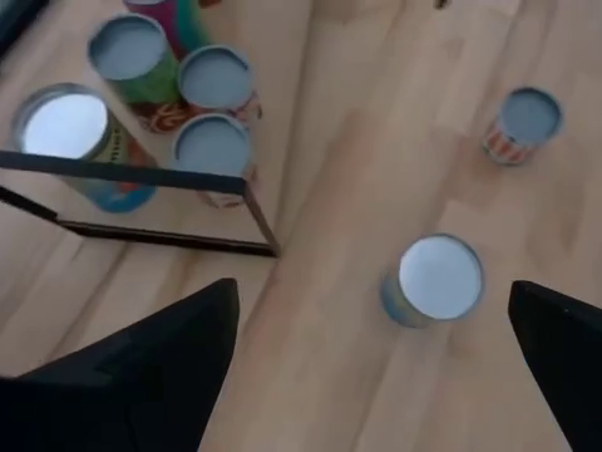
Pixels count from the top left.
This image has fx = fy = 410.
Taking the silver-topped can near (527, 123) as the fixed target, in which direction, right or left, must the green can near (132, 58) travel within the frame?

right

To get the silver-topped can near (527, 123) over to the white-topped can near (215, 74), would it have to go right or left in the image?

left

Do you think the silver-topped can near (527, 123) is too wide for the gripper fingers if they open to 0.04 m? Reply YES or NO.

YES

